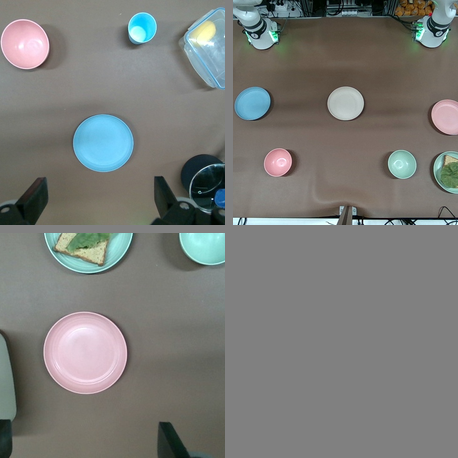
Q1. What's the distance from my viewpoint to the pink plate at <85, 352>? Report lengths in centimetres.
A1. 60.4

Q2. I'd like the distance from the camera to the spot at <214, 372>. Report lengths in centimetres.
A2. 61.0

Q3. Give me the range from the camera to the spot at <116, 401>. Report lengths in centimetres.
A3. 62.5

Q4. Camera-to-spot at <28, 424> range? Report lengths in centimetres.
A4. 63.7

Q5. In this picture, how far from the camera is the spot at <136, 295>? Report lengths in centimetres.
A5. 58.2

